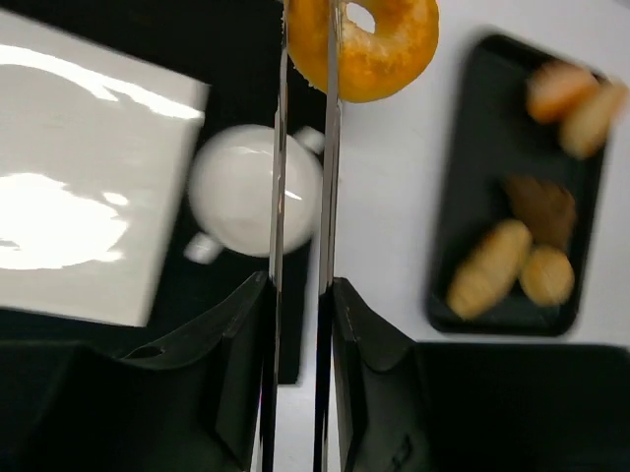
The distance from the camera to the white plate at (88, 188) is 0.305 m.
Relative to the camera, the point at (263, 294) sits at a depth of 0.124 m.
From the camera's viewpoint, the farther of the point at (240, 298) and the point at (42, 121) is the point at (42, 121).
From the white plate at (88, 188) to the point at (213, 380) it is 0.295 m.
